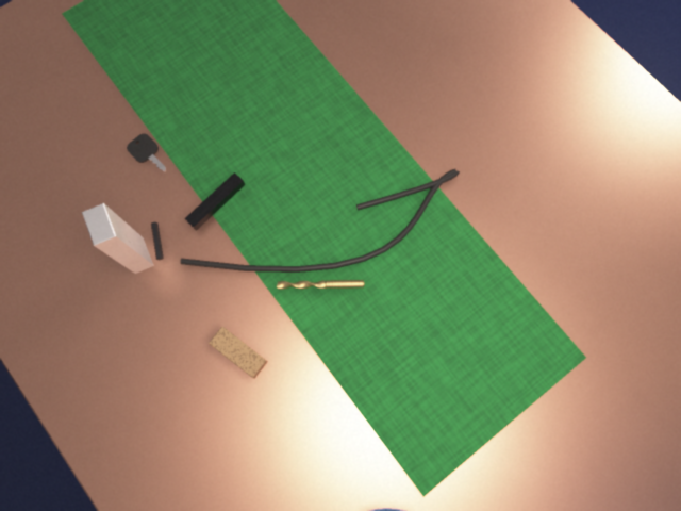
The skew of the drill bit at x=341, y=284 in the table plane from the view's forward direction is 88°.
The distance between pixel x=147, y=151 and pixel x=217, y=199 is 9.9 cm.
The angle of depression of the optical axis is 75°.
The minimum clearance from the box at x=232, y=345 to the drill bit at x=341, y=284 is 6.1 cm.
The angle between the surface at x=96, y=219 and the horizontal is 0°.
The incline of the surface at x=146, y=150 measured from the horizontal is 1°.
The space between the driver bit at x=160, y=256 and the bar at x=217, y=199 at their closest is 2.9 cm.
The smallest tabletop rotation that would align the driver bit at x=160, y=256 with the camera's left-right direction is 77°.
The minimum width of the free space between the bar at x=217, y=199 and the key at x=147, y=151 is 5.9 cm.
